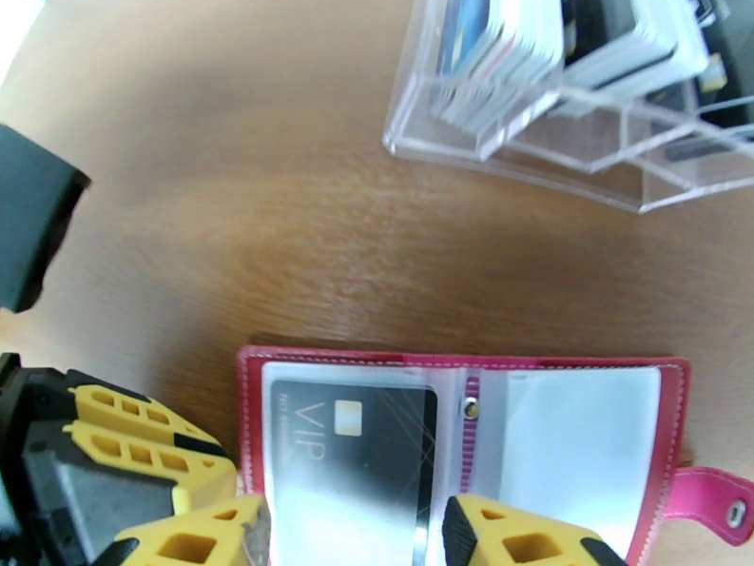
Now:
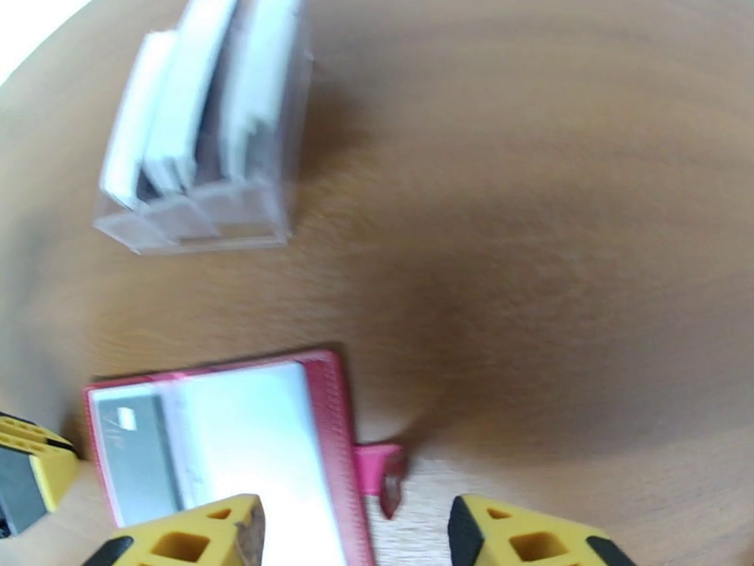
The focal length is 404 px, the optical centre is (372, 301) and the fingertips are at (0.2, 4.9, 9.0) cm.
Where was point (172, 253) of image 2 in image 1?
[457, 166]
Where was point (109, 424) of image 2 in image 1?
[304, 422]
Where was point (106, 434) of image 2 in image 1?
[291, 435]
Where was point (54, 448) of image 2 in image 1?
[198, 456]
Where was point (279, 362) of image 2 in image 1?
[633, 364]
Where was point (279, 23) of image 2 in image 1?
out of view
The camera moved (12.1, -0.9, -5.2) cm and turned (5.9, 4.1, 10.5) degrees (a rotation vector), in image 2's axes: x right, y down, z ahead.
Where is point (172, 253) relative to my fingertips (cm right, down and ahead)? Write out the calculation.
Same point in image 1: (457, 166)
Lens distortion: too large to triangulate
Depth by eye ≈ 18.4 cm
Right of the camera ≈ -10.1 cm
Down from the camera ≈ -2.4 cm
Offset = (right, down, depth) - fingertips = (-10.1, -2.4, 18.4) - (0.2, 4.9, 9.0) = (-10.3, -7.3, 9.4) cm
Between the fingers? no
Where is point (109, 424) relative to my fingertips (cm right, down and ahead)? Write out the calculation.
Same point in image 1: (304, 422)
Lens distortion: too large to triangulate
Depth by eye ≈ 17.7 cm
Right of the camera ≈ -14.5 cm
Down from the camera ≈ 6.8 cm
Offset = (right, down, depth) - fingertips = (-14.5, 6.8, 17.7) - (0.2, 4.9, 9.0) = (-14.7, 1.9, 8.7) cm
Between the fingers? no
